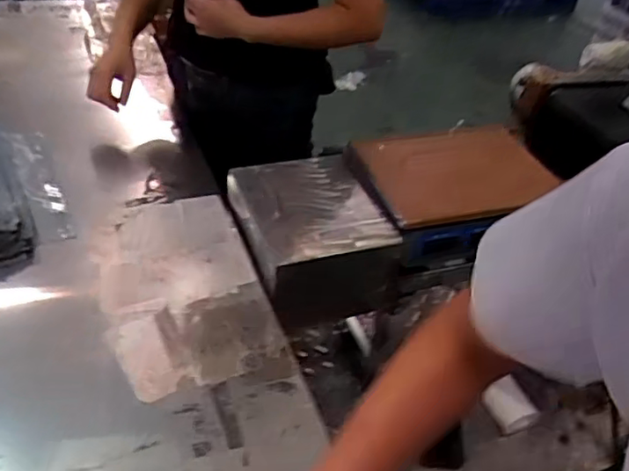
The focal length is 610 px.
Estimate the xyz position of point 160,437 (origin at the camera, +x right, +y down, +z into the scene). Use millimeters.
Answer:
(-177, 232, 706)

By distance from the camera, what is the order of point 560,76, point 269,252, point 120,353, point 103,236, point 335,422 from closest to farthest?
1. point 120,353
2. point 269,252
3. point 103,236
4. point 335,422
5. point 560,76

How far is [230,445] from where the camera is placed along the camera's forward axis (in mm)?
706

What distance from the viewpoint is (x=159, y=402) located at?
747 millimetres

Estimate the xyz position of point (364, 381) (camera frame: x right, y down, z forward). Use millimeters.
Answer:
(92, 269, 1127)

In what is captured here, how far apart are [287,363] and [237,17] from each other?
0.607 meters

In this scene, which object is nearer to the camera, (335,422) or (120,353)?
(120,353)

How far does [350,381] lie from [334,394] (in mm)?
44

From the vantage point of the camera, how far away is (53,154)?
1128mm

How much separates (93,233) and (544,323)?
0.735 m

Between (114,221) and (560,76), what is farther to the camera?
(560,76)

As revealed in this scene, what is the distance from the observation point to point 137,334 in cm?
79.5

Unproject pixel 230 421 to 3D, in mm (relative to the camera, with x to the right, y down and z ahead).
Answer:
(-100, 221, 730)

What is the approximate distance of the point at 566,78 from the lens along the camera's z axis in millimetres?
1259

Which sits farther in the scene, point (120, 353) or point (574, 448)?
point (574, 448)

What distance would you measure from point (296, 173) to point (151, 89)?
19.96 inches

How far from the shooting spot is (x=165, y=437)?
0.705m

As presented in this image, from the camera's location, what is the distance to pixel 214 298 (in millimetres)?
877

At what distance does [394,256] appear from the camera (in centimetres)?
93.5

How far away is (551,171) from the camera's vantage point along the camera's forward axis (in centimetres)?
135.6

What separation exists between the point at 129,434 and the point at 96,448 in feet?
0.126

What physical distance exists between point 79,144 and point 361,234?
2.066 feet

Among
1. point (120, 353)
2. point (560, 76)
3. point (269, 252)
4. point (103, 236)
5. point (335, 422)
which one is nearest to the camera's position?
point (120, 353)
